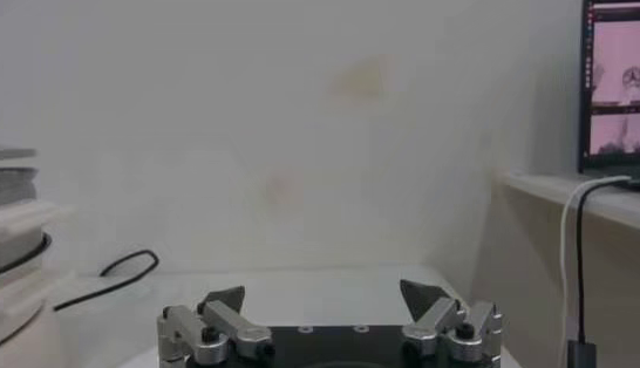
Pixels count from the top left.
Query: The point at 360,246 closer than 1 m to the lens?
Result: Yes.
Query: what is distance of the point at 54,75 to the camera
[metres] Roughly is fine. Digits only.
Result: 0.62
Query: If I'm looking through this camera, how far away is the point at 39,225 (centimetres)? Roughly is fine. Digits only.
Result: 29
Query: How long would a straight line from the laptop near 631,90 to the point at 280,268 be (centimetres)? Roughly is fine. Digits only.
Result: 61
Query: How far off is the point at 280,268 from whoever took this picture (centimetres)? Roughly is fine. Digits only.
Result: 68
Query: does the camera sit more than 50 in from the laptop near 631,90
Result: No.
